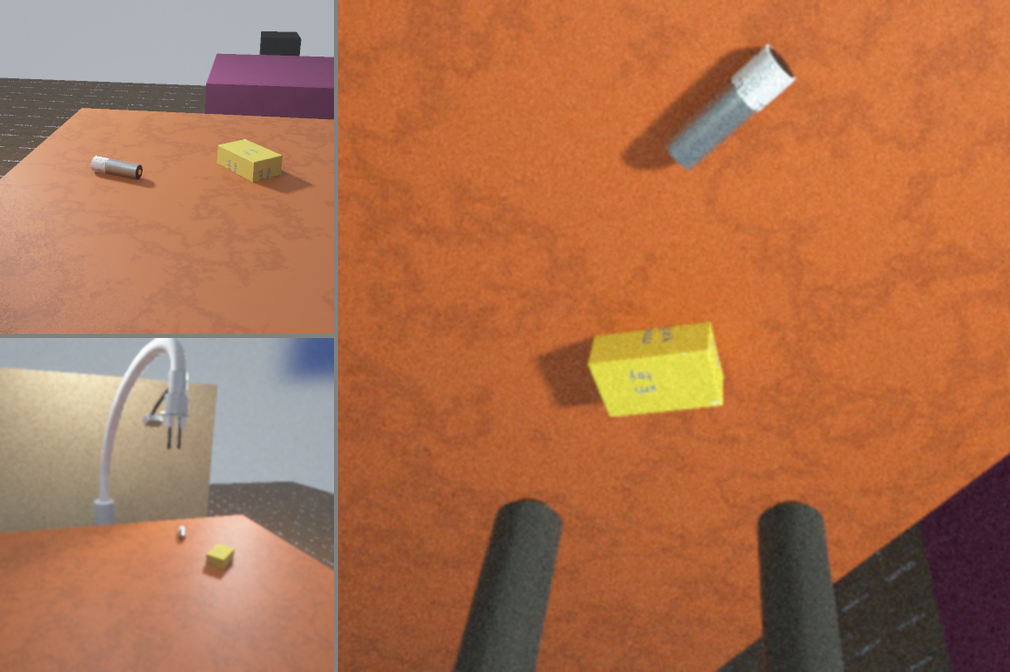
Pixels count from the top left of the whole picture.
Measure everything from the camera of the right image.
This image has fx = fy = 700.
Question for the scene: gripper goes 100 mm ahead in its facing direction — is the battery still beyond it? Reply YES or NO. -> YES
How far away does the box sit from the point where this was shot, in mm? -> about 450 mm
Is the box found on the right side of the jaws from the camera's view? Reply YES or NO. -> NO
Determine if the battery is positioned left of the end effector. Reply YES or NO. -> NO
